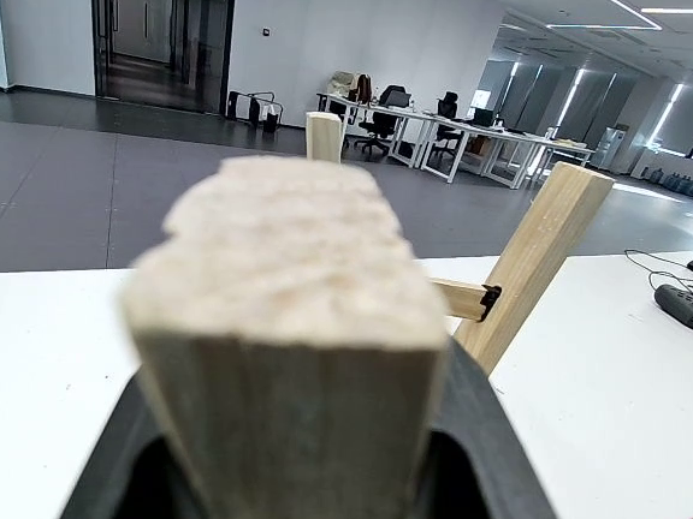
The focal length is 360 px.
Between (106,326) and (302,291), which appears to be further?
(106,326)

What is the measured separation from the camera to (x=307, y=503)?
0.057 metres

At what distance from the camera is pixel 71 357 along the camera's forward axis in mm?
291

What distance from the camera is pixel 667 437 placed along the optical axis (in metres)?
0.376

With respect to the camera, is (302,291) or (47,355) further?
(47,355)

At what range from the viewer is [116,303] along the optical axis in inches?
14.28

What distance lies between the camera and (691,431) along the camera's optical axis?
39.1 centimetres

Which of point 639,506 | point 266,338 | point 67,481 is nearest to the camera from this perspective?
point 266,338

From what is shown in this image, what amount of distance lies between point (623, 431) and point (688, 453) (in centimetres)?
6.3

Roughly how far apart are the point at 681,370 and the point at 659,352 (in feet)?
0.117

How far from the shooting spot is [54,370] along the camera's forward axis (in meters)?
0.276

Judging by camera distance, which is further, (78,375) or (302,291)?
(78,375)

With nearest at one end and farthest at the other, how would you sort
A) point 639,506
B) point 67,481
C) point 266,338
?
point 266,338 → point 67,481 → point 639,506

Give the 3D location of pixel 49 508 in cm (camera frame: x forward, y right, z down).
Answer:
(19.6, -16.7, 14.1)

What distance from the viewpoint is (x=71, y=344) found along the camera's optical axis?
0.302m

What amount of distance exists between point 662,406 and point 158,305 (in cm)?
55.8

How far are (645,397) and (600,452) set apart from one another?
146 millimetres

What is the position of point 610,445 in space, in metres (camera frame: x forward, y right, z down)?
(0.349, 0.247, 0.174)

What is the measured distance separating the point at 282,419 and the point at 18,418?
29.8cm

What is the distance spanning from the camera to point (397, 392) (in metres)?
0.049

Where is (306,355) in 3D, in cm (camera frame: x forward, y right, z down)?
(4.5, -0.5, 1.2)

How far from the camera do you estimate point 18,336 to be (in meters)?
0.295

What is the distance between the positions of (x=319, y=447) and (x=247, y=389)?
0.55 inches
